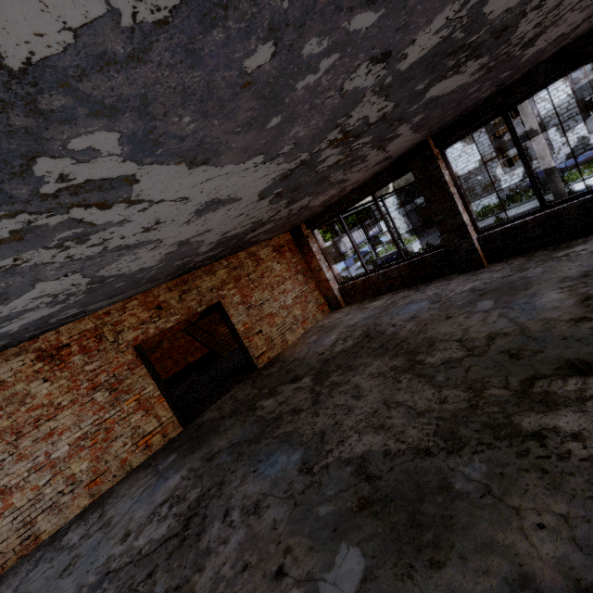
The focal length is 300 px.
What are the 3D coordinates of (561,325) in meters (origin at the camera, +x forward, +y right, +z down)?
(3.57, 3.18, 0.35)

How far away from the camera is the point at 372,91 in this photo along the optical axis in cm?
271

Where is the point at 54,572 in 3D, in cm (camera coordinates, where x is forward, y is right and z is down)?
(402, -329, 374)

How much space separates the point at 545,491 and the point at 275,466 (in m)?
2.76

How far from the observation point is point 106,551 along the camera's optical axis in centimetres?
387

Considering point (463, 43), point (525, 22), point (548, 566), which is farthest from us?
point (525, 22)

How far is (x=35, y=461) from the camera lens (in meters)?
5.21

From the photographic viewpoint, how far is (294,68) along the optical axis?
1798 millimetres

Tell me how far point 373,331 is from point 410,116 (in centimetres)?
410

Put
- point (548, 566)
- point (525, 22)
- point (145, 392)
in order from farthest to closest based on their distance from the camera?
point (145, 392), point (525, 22), point (548, 566)

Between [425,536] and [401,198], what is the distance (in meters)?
28.3

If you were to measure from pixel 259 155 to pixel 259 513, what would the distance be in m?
3.65

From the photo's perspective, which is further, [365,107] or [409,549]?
[365,107]

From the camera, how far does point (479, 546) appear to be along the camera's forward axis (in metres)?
1.92

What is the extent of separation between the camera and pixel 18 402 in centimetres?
525

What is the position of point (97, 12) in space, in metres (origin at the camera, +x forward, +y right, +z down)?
(0.99, -0.66, -0.94)

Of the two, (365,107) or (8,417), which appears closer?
(365,107)

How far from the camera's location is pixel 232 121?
2012mm

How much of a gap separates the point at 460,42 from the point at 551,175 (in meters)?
15.1

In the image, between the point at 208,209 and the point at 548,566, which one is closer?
the point at 548,566

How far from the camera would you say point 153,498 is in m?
4.56

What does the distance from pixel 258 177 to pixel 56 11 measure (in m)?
2.51

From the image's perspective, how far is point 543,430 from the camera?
2.44m
